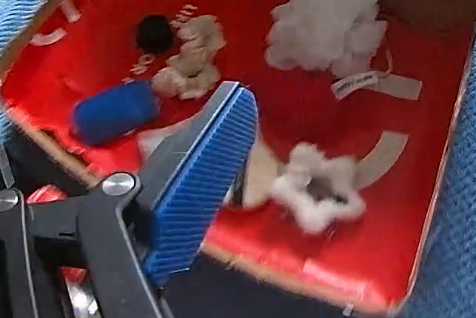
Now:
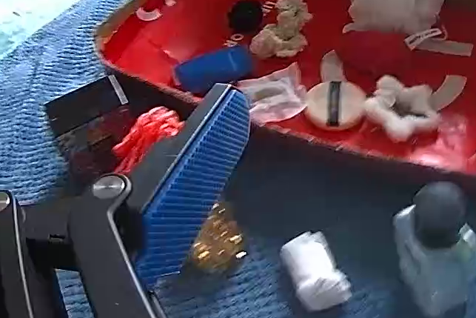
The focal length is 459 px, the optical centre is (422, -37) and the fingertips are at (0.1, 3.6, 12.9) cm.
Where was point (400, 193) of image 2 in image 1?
[308, 304]
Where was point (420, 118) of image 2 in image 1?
[339, 204]
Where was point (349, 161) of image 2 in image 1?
[243, 276]
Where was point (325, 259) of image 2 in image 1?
out of view
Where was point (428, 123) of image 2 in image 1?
[348, 212]
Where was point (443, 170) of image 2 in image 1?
[345, 304]
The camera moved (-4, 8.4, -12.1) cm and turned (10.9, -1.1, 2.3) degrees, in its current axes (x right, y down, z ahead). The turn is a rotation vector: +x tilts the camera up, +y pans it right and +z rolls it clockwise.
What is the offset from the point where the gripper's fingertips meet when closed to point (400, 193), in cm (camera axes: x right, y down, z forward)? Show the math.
Same point in image 1: (308, 304)
Lens distortion: too large to triangulate
Depth ~ 30.1 cm
Right of the camera ~ -1.6 cm
Down from the camera ~ 16.5 cm
From the fingertips = (right, down, depth) - fingertips = (-1.6, 16.5, 30.1) - (0.1, 3.6, 12.9) = (-1.7, 12.9, 17.2) cm
If I closed now, would that point be between the fingertips? no
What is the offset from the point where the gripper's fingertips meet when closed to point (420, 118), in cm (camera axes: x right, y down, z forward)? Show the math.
Same point in image 1: (339, 204)
Lens distortion: too large to triangulate
Depth ~ 35.3 cm
Right of the camera ~ -0.2 cm
Down from the camera ~ 12.4 cm
From the fingertips = (right, down, depth) - fingertips = (-0.2, 12.4, 35.3) - (0.1, 3.6, 12.9) = (-0.3, 8.8, 22.4) cm
If I closed now, would that point be between the fingertips? no
